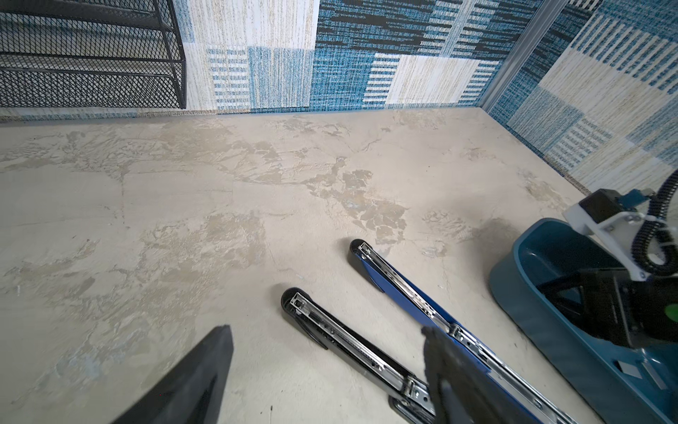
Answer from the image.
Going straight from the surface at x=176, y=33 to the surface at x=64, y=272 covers 33 cm.
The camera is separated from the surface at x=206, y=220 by 32 cm.
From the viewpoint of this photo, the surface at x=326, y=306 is 28 cm away.
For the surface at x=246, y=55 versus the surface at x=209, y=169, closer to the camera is the surface at x=209, y=169.
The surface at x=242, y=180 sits 37 cm from the camera.
